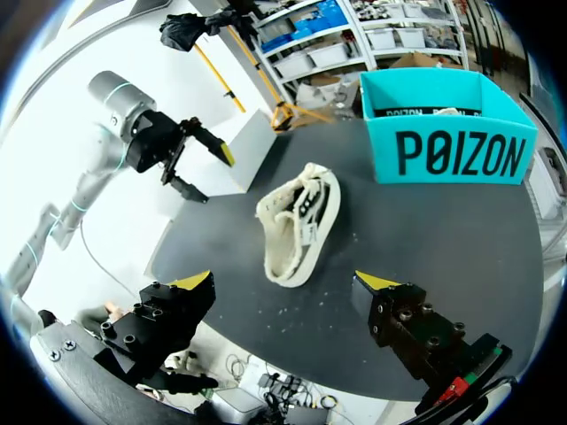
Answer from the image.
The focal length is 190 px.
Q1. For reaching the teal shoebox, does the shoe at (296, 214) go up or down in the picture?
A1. up

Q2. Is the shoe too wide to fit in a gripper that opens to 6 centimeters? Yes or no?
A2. yes

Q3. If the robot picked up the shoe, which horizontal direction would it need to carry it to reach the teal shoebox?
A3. right

